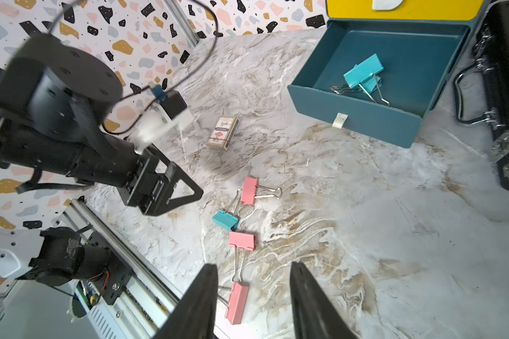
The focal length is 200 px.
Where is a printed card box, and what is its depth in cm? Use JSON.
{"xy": [222, 132], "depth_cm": 50.3}
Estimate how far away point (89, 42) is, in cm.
61.3
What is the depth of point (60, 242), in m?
0.388
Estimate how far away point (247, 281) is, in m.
0.340
